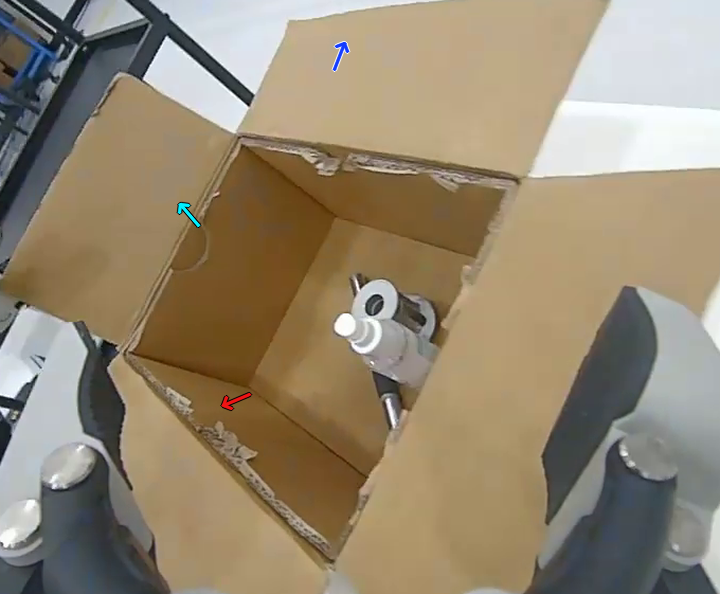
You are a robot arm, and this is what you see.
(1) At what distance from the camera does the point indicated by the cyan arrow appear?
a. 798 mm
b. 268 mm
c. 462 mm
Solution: c
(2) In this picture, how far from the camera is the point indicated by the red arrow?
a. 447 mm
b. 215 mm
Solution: a
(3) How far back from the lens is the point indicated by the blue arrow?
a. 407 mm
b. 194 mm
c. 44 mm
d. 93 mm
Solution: a
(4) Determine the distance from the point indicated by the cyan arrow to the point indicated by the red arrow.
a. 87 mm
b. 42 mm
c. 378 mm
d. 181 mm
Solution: d
